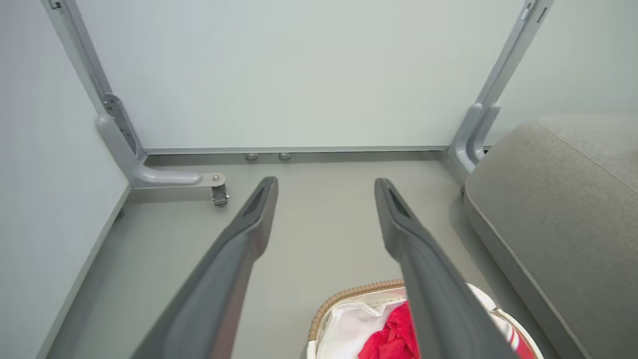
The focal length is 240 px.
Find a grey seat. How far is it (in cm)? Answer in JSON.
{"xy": [552, 182], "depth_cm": 38.4}
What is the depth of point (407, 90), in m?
0.622
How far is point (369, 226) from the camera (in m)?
0.597
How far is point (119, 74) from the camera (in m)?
0.480
